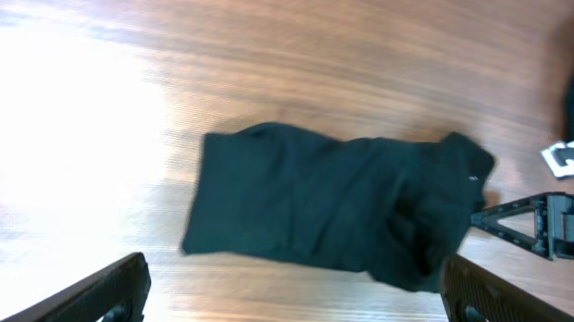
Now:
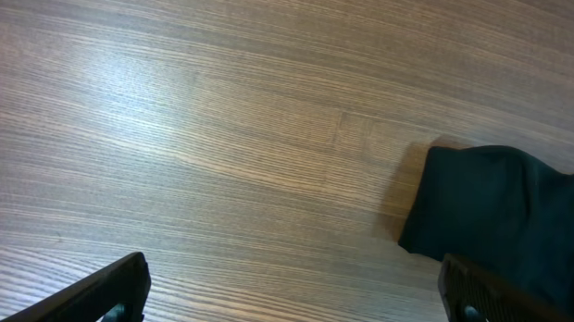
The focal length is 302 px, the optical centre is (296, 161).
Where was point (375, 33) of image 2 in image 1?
[306, 29]
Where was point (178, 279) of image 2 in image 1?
hidden
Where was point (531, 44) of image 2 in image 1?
[452, 36]
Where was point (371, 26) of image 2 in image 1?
[302, 21]
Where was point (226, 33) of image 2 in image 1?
[151, 33]
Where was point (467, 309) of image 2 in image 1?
on the gripper
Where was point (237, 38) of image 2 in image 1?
[164, 37]
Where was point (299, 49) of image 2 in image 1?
[231, 47]
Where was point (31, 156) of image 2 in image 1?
out of view
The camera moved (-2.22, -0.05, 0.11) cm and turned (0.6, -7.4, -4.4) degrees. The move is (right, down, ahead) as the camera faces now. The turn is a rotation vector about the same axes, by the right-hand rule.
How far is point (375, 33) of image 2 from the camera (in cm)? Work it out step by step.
Same point in image 1: (306, 29)
Lens distortion: small
With the camera's turn undone = (306, 29) rotated by (-0.6, 7.4, 4.4) degrees = (355, 33)
Disparity in x = 355 - 375 = -20 px
Pixels from centre = 355 - 296 = 59 px
Depth = (focal length * move right - pixels from centre * move ahead) / disparity = (302 * (-2.22) - 59 * 0.11) / (-20) = (-670.44 - 6.49) / (-20) = -676.93 / (-20) = 33.8 cm
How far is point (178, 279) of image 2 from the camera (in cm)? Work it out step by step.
Same point in image 1: hidden, so can't triangulate
Depth by eye: about 32.4 cm
